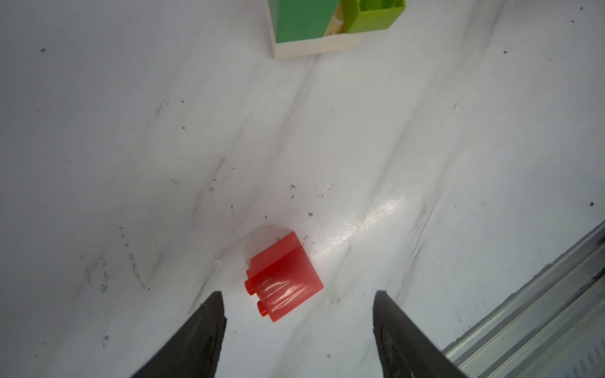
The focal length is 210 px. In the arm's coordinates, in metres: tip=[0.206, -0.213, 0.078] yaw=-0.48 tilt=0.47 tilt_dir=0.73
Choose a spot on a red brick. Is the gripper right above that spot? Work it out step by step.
Red brick: at (282, 277)
Where the gripper would land: (289, 270)
Gap right in the picture ≈ -0.004 m
Gap up in the picture ≈ -0.004 m
Picture right, in the arm's axes = (cos(yaw), sin(yaw)) = (cos(-0.48), sin(-0.48)) = (0.887, -0.462)
Picture up, in the arm's axes = (-sin(yaw), cos(yaw)) = (0.462, 0.887)
Move = gap right × picture right + gap up × picture up = -0.004 × (0.887, -0.462) + (-0.004) × (0.462, 0.887) = (-0.005, -0.002) m
New position = tip + move = (0.206, -0.213) + (-0.005, -0.002) = (0.201, -0.215) m
Length of the move = √((-0.005)² + (-0.002)²) = 0.005 m
Lined up (within 0.02 m)? 0.005 < 0.02, so yes
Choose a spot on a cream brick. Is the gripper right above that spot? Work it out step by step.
Cream brick: at (314, 49)
Where the gripper would land: (289, 270)
Gap right in the picture ≈ 0.022 m
Gap up in the picture ≈ 0.138 m
Picture right, in the arm's axes = (cos(yaw), sin(yaw)) = (cos(-0.48), sin(-0.48)) = (0.887, -0.462)
Picture up, in the arm's axes = (-sin(yaw), cos(yaw)) = (0.462, 0.887)
Move = gap right × picture right + gap up × picture up = 0.022 × (0.887, -0.462) + 0.138 × (0.462, 0.887) = (0.083, 0.112) m
New position = tip + move = (0.206, -0.213) + (0.083, 0.112) = (0.289, -0.101) m
Length of the move = √(0.083² + 0.112²) = 0.139 m
Lined up (within 0.02 m)? 0.139 ≥ 0.02, so no
